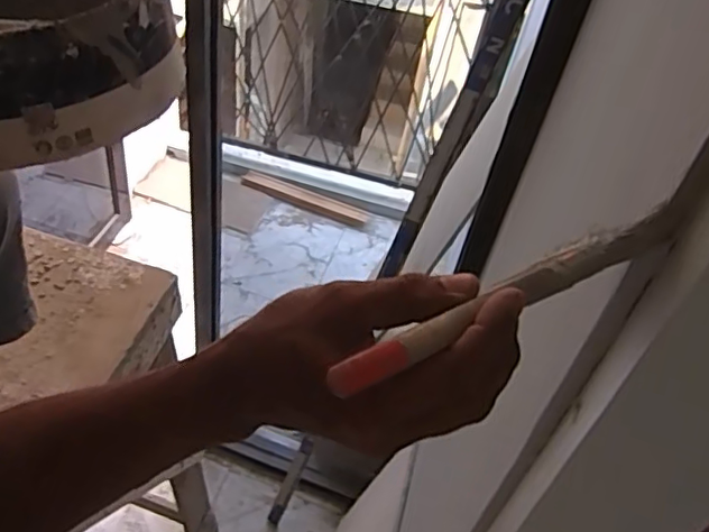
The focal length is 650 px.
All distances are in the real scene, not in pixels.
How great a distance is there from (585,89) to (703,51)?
4.42 inches

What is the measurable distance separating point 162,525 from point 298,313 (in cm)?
157.4

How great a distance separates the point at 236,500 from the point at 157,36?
161.3cm

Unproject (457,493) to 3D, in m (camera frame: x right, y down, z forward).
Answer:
(0.182, 0.420, 1.266)

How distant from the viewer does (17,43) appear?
0.29 m

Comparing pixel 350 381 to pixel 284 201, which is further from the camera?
pixel 284 201

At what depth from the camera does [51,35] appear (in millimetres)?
296

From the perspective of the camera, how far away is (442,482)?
4.217 ft

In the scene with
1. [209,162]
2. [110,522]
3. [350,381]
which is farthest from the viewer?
[110,522]

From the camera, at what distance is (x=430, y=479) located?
1297 mm

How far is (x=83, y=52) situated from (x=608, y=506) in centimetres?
44.4

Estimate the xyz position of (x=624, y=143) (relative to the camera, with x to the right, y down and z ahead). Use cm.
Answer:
(26.7, -12.5, 70.0)

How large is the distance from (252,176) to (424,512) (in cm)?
175.4

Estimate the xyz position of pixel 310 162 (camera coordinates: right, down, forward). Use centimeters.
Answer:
(-19.4, -44.0, 273.2)

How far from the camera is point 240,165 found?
272.2cm

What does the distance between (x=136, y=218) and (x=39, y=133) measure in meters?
2.22

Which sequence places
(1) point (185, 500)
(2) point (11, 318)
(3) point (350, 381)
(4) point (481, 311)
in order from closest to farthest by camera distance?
(3) point (350, 381), (4) point (481, 311), (2) point (11, 318), (1) point (185, 500)

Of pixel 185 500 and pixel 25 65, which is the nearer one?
pixel 25 65

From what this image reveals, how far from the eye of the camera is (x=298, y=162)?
2.74m

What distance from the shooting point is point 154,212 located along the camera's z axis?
8.168ft

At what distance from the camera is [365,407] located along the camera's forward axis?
0.27m

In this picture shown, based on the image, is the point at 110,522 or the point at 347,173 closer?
the point at 110,522

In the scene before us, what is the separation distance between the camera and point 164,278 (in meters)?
0.90
